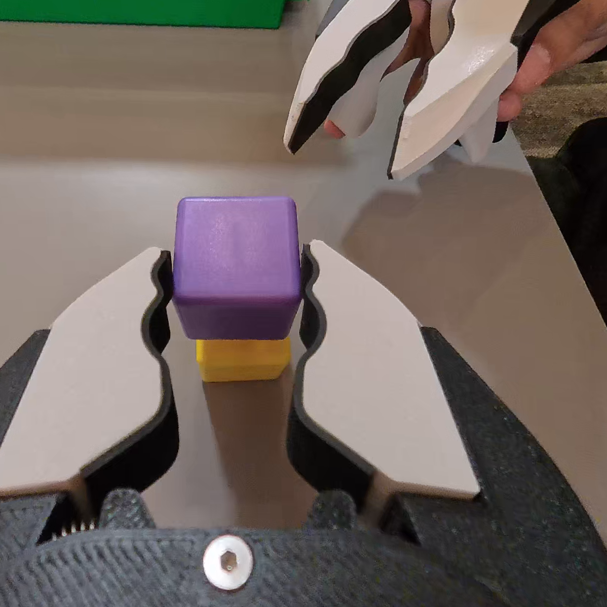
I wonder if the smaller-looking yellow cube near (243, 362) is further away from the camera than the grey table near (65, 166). No.
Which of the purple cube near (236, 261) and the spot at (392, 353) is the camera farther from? purple cube near (236, 261)
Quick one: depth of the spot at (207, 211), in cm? 13
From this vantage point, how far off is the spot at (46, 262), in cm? 21
